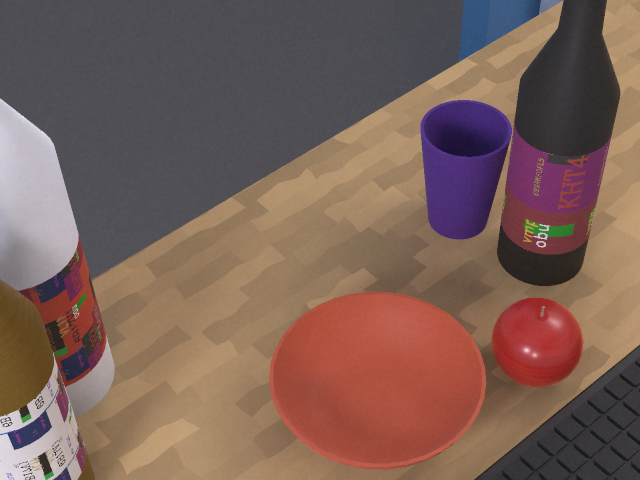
### Need the camera-distance difference: the cup located at 460,177 minus the point at 15,415.
22.9 cm

### Of the point at 309,420 and the point at 62,417, which lies nearer to the camera?
The point at 62,417

### Compare the depth of the point at 634,409 and the point at 83,214. Which is farther?
The point at 83,214

### Range to the bowl located at 377,380?
85.3 cm

